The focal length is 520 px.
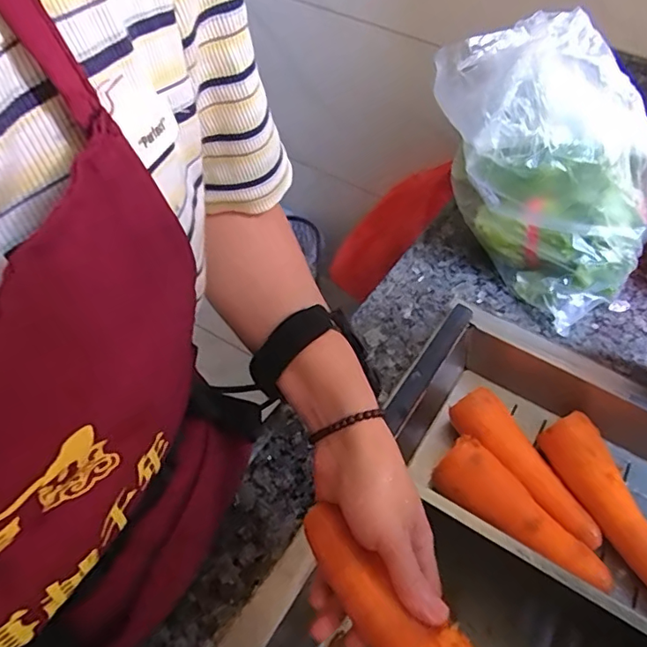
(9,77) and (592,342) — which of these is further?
(592,342)

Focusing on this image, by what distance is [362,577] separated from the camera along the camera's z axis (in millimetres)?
308

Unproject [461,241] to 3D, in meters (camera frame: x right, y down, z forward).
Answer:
(0.164, -0.097, 0.595)

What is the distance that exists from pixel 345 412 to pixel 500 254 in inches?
12.61

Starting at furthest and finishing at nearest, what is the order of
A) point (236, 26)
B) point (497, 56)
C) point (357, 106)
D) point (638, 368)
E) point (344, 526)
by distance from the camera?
point (357, 106) > point (638, 368) > point (497, 56) > point (344, 526) > point (236, 26)

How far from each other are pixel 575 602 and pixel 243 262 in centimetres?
52.8

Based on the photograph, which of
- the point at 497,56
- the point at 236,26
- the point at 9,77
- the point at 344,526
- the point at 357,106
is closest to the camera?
the point at 9,77

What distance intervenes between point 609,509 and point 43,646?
40.7cm

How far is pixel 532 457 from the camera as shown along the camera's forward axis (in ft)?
1.517

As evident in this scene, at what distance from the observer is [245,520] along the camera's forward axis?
0.416 m

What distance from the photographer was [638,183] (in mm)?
459

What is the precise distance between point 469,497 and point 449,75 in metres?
0.360

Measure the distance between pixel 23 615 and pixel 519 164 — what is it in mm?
432

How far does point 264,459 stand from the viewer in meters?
0.446

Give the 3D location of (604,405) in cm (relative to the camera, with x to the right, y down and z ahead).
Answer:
(27.3, 8.0, 47.6)

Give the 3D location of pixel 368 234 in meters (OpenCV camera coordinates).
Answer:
(0.108, -0.211, 1.210)

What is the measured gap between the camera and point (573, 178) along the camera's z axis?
1.392ft

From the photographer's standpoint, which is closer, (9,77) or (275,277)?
(9,77)

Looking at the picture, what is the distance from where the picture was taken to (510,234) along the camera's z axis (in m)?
0.529

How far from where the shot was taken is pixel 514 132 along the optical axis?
1.397ft

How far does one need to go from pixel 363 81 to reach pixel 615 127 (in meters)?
0.815

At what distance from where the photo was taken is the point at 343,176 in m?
1.214
